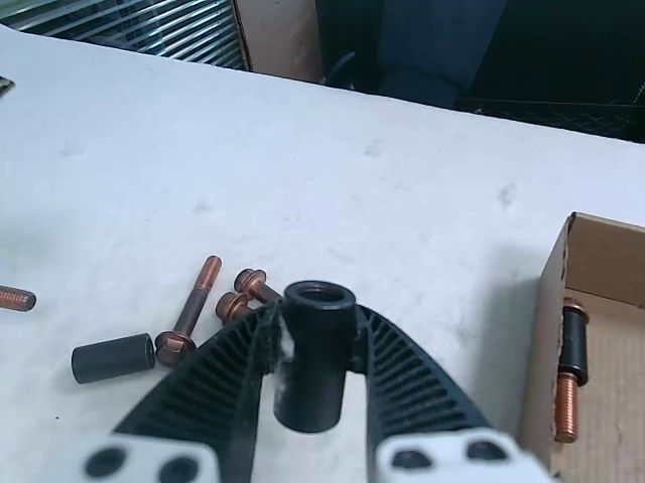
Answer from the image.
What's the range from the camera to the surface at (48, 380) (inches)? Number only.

9

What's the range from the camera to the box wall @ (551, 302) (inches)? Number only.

9

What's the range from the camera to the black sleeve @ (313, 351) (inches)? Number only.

5

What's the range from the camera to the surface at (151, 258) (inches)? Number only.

11

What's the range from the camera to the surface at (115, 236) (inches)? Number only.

12

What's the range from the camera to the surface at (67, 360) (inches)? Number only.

9

